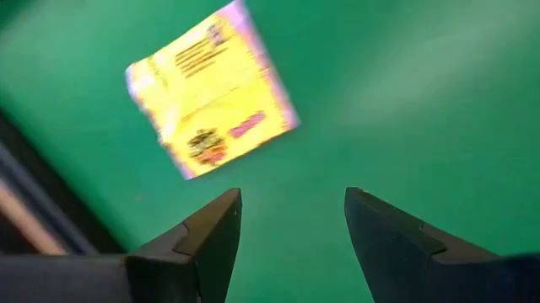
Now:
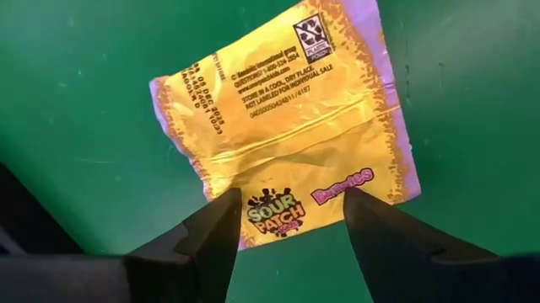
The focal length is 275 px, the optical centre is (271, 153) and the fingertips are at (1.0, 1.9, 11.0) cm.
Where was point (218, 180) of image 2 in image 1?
[167, 129]
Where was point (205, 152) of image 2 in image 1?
[158, 111]
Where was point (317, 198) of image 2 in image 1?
[233, 134]
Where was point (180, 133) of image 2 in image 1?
[143, 99]
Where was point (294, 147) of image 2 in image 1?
[214, 99]
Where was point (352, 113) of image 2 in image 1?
[244, 75]
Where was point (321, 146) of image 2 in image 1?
[230, 96]
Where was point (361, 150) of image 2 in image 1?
[254, 98]
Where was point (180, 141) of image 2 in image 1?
[143, 105]
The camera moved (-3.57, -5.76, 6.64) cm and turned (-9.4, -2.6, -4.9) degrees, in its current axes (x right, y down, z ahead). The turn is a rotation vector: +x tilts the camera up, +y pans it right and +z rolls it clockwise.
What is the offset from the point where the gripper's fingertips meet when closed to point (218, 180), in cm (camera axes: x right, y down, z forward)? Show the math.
Same point in image 1: (167, 129)
Lens distortion: small
With the camera's turn undone = (167, 129) rotated by (9.4, 2.6, 4.9) degrees = (182, 75)
Disparity in y = 75 − 180 = -105 px
Pixels from centre = 75 − 153 = -78 px
Depth = (focal length × move down − pixels from centre × move ahead) / disparity = (275 × (-5.76) − (-78) × 6.64) / (-105) = (-1584 − (-517.92)) / (-105) = -1066.08 / (-105) = 10.2 cm
Right of the camera = (x − centre x) × depth / focal length = (218 − 271) × 10.2 / 275 = -2.0 cm
Down from the camera = (y − centre y) × depth / focal length = (180 − 153) × 10.2 / 275 = 1.0 cm
Offset = (right, down, depth) − fingertips = (-2.0, 1.0, 10.2) − (1.0, 1.9, 11.0) = (-3.0, -0.9, -0.8) cm
Between the fingers? maybe
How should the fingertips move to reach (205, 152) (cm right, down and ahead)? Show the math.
Same point in image 1: (158, 111)
Lens distortion: small
With the camera's turn undone = (158, 111) rotated by (9.4, 2.6, 4.9) degrees = (174, 55)
Disparity in y = 55 − 152 = -97 px
Pixels from centre = 55 − 153 = -98 px
Depth = (focal length × move down − pixels from centre × move ahead) / disparity = (275 × (-5.76) − (-98) × 6.64) / (-97) = (-1584 − (-650.72)) / (-97) = -933.28 / (-97) = 9.6 cm
Right of the camera = (x − centre x) × depth / focal length = (205 − 271) × 9.6 / 275 = -2.3 cm
Down from the camera = (y − centre y) × depth / focal length = (152 − 153) × 9.6 / 275 = 0.0 cm
Offset = (right, down, depth) − fingertips = (-2.3, 0.0, 9.6) − (1.0, 1.9, 11.0) = (-3.3, -1.9, -1.4) cm
Between the fingers? no
